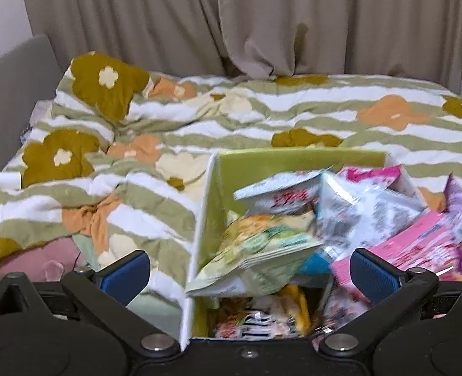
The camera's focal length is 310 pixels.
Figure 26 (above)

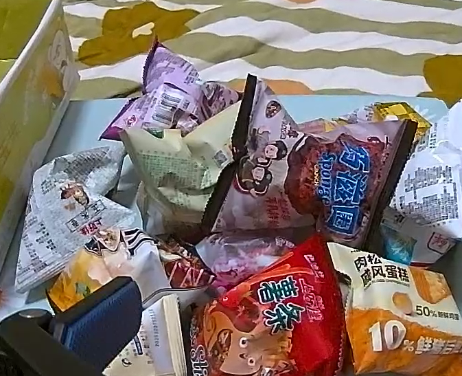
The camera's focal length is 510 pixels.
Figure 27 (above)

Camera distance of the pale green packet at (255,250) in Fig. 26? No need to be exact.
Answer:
Relative to the camera, the pale green packet at (255,250) in Fig. 26 sits at a depth of 24 cm.
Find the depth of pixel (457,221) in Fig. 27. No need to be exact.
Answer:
The camera is separated from pixel (457,221) in Fig. 27 by 31 cm.
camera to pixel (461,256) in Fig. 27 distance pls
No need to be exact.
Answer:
The z-distance from the camera to pixel (461,256) in Fig. 27 is 37 cm.
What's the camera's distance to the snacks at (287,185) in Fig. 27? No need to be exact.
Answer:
The distance from the camera to the snacks at (287,185) in Fig. 27 is 34 cm.
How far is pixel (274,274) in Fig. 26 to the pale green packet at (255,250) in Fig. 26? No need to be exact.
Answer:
A string stretched from pixel (274,274) in Fig. 26 to the pale green packet at (255,250) in Fig. 26 would measure 3 cm.
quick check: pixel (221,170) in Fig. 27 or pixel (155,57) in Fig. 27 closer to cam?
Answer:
Of pixel (221,170) in Fig. 27 and pixel (155,57) in Fig. 27, the camera is closer to pixel (221,170) in Fig. 27.
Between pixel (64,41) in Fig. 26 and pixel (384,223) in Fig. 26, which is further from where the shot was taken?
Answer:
Of pixel (384,223) in Fig. 26 and pixel (64,41) in Fig. 26, the more distant from the viewpoint is pixel (64,41) in Fig. 26.
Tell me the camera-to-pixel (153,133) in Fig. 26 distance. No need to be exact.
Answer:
In camera coordinates, pixel (153,133) in Fig. 26 has a depth of 107 cm.
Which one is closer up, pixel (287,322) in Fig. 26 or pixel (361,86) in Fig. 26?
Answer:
Of pixel (287,322) in Fig. 26 and pixel (361,86) in Fig. 26, the one in front from the camera's view is pixel (287,322) in Fig. 26.
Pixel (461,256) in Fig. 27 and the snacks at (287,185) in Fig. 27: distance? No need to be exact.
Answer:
The distance of pixel (461,256) in Fig. 27 from the snacks at (287,185) in Fig. 27 is about 16 cm.
